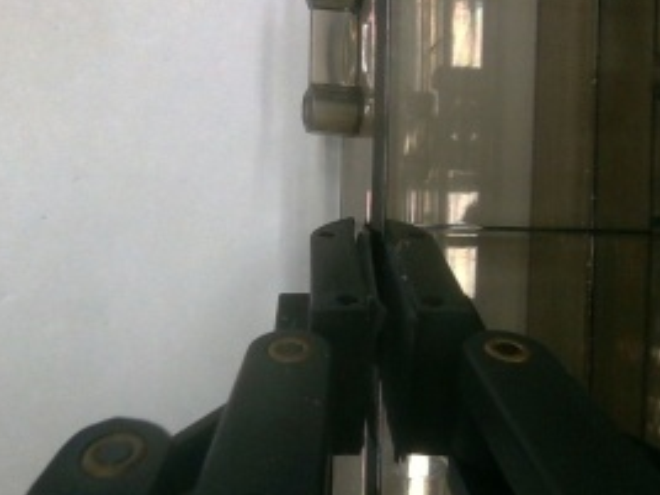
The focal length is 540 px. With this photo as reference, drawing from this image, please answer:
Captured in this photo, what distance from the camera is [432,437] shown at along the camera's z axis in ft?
0.248

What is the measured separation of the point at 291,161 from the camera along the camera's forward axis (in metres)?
0.124

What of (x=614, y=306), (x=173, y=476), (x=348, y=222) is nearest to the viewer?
(x=173, y=476)

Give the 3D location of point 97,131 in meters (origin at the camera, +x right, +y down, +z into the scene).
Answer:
(-0.051, -0.025, 0.116)

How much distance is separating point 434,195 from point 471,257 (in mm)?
18

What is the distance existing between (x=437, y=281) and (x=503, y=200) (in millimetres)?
62

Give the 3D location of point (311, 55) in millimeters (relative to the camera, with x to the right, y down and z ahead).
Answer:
(-4, -45, 124)

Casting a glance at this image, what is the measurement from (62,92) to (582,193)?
4.96 inches

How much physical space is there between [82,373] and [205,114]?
6.4 centimetres

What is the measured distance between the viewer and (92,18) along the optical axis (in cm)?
11.5

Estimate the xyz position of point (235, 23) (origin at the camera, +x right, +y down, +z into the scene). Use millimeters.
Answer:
(-22, -51, 121)

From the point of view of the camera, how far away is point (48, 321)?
115mm

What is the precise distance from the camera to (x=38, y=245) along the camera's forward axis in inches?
4.48

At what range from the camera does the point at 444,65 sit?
130mm

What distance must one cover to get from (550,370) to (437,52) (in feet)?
0.293

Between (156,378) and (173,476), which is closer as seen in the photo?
(173,476)

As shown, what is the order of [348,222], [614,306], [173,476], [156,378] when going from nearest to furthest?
[173,476]
[348,222]
[156,378]
[614,306]

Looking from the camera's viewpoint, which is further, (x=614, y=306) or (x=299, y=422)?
(x=614, y=306)

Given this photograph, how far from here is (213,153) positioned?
0.395ft

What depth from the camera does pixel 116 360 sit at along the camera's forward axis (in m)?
0.118

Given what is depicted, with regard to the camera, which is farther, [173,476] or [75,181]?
[75,181]

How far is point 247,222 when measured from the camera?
0.402 feet

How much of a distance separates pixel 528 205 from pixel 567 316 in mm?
30
